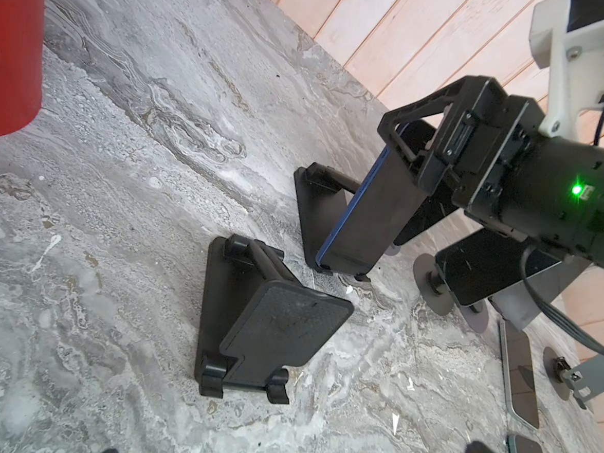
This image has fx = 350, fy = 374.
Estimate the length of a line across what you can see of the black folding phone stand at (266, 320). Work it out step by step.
Actual size ~ 10.5 cm
Edge pixels: (201, 313), (338, 328)
Apparent size = sqrt((338 - 201)**2 + (328 - 313)**2) = 138 px
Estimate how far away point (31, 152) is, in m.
0.241
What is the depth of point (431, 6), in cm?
50.5
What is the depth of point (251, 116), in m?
0.388
